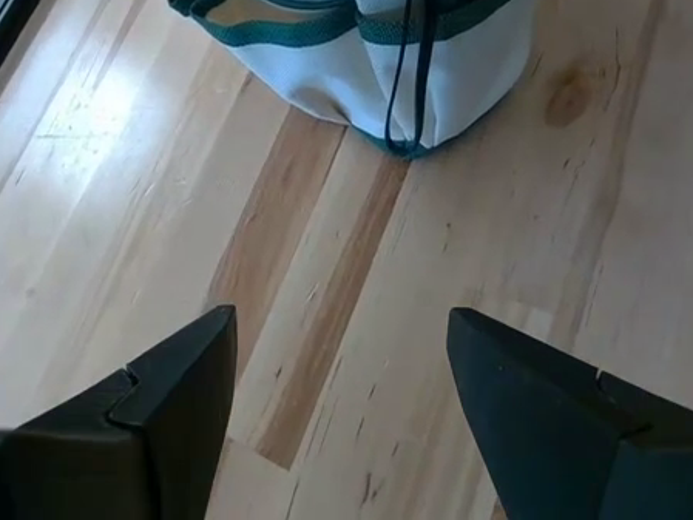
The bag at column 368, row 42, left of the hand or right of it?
right
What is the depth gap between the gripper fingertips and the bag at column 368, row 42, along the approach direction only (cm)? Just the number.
11.1
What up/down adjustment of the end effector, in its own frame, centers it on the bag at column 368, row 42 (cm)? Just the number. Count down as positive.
-6.4
